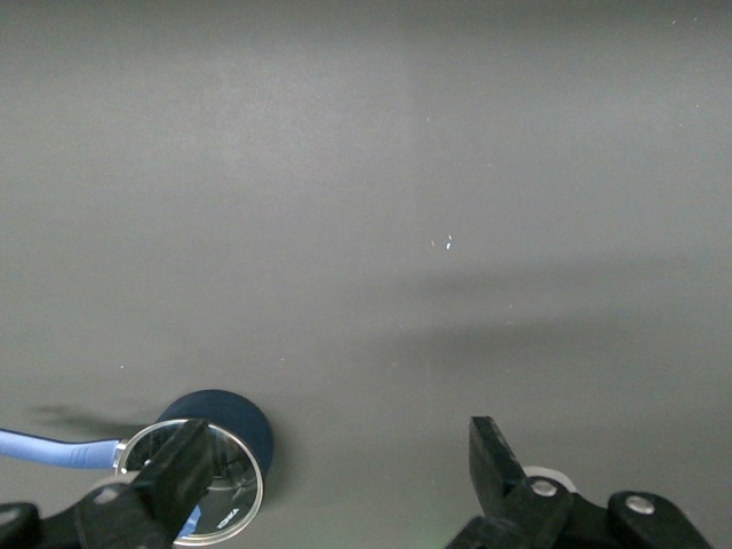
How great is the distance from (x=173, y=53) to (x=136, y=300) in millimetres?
294

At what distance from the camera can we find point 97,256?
540 millimetres

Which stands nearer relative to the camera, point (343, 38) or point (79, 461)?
point (343, 38)

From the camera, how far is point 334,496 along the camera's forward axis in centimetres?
61.7

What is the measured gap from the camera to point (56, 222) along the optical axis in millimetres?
530

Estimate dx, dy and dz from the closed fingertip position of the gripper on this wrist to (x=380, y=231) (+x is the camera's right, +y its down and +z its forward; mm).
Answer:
(23, -120, 368)

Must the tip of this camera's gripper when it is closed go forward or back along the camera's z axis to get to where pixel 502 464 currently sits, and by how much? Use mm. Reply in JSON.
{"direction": "back", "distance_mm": 47}

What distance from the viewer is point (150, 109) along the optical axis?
50.0 centimetres

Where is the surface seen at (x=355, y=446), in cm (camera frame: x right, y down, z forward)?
(-2.0, 22.7, 59.9)

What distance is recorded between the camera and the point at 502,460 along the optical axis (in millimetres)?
119

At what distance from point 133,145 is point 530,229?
0.477 m

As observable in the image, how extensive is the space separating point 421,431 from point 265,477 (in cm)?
21.4

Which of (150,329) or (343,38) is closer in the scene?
(343,38)

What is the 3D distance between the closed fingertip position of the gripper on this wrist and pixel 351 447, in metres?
0.466

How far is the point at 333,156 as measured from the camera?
0.512m

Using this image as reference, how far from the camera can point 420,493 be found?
61.6cm

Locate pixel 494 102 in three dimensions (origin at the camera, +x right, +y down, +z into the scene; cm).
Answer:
(14.1, -20.0, 49.8)

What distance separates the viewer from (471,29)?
48.1 cm

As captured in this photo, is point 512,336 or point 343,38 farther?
point 512,336

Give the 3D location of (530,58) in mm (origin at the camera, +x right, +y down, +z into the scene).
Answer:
(178, -244, 487)

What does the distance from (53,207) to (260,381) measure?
326 mm

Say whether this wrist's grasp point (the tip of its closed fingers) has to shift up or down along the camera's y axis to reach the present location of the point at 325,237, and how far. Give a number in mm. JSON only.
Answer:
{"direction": "up", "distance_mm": 113}

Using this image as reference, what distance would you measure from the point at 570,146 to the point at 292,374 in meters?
0.437

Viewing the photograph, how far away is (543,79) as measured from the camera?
1.615 ft

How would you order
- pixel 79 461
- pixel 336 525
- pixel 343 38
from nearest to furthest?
pixel 343 38 → pixel 79 461 → pixel 336 525

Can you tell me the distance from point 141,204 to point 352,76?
29.0 centimetres

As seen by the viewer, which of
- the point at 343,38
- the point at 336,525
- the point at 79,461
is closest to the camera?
the point at 343,38
